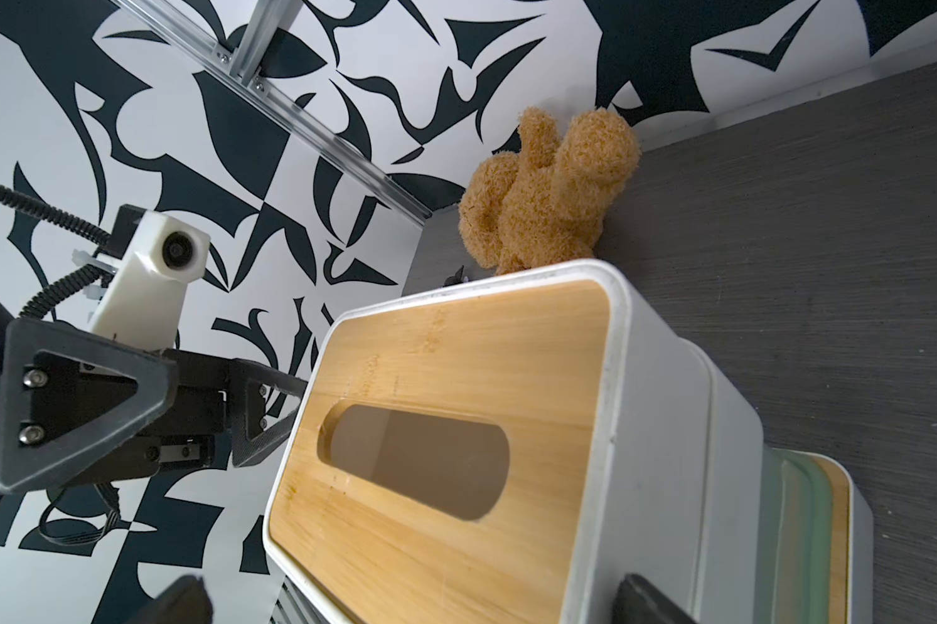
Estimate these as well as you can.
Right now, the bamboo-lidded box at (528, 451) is 0.05m from the gripper tips.
